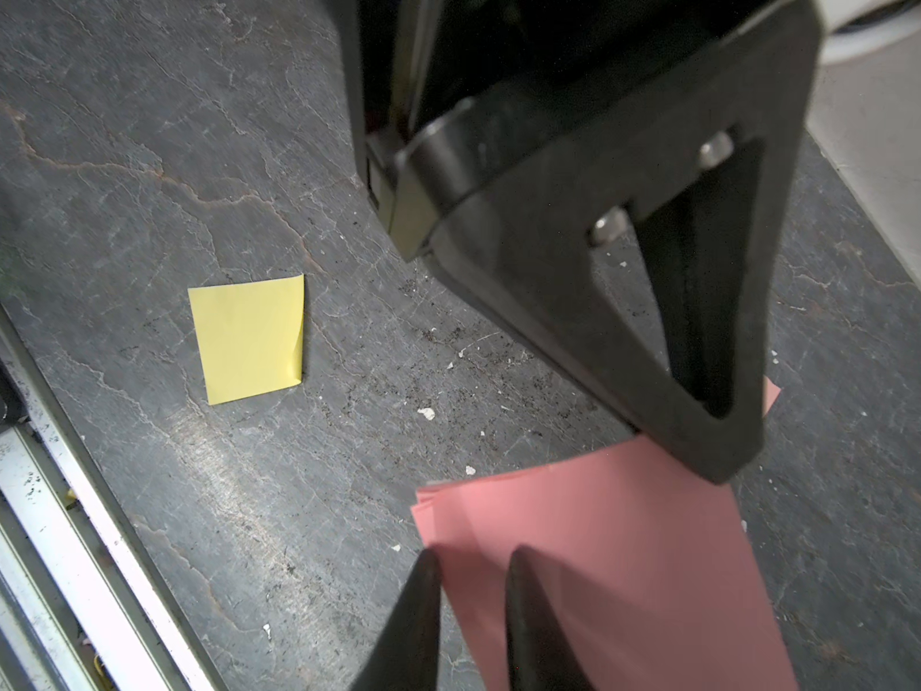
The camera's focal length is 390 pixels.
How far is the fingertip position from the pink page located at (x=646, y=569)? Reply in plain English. It's 39mm.
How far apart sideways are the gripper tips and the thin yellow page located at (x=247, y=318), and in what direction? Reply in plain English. 167mm left, approximately.
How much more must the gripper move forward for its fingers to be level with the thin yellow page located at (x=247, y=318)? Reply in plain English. 193mm in the pointing direction.
